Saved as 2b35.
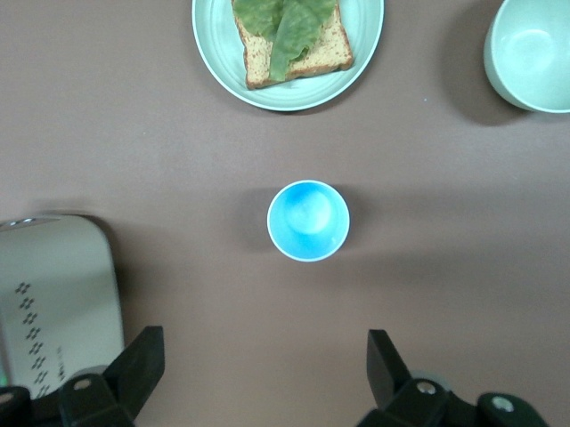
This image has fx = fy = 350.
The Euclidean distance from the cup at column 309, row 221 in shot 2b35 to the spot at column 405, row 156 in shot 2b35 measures 13.3 cm.
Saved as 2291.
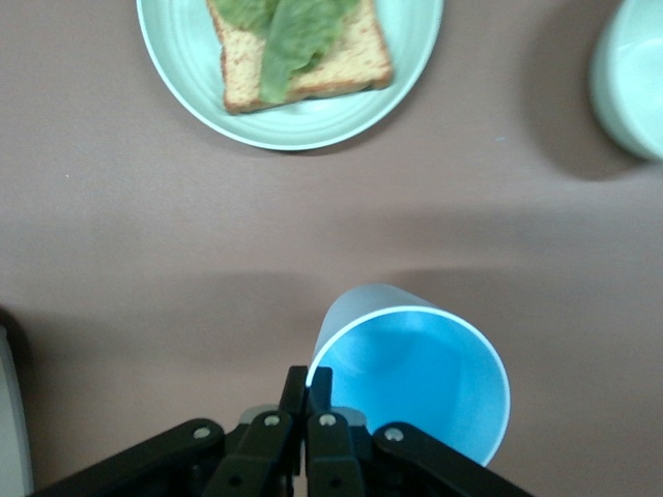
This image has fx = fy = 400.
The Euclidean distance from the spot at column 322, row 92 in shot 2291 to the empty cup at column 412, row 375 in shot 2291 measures 19.3 cm.
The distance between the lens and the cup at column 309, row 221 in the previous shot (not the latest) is 40.4 cm.
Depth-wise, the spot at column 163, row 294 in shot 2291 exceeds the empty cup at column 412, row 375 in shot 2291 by 10.4 cm.
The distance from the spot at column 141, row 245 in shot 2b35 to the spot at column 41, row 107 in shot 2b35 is 20.1 cm.
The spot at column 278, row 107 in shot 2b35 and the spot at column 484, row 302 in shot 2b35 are 33.1 cm apart.
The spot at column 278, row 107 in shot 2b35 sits 37.1 cm from the camera.
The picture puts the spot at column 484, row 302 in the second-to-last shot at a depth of 40.8 cm.
